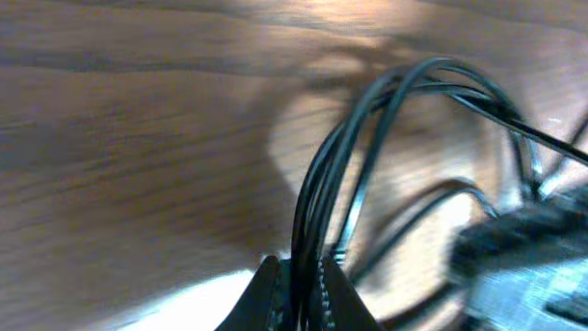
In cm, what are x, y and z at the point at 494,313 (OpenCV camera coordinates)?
(4.7, 3.4, 7.2)

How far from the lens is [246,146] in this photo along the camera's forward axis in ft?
0.307

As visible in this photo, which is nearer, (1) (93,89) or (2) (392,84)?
(1) (93,89)

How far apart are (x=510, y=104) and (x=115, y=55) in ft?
0.521

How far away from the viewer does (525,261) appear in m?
0.062

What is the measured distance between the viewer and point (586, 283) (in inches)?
2.40

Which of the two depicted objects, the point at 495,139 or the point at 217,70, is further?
the point at 495,139

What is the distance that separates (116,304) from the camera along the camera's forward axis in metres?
0.085

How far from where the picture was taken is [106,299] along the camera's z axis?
8.4cm

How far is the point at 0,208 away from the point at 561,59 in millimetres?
238

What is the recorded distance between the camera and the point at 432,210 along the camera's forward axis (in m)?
0.137

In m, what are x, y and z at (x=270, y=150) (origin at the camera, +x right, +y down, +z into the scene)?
(-0.007, -0.005, 0.097)

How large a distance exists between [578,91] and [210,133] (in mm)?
213

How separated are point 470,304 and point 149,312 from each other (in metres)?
0.085

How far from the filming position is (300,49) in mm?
96

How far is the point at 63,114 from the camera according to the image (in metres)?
0.073
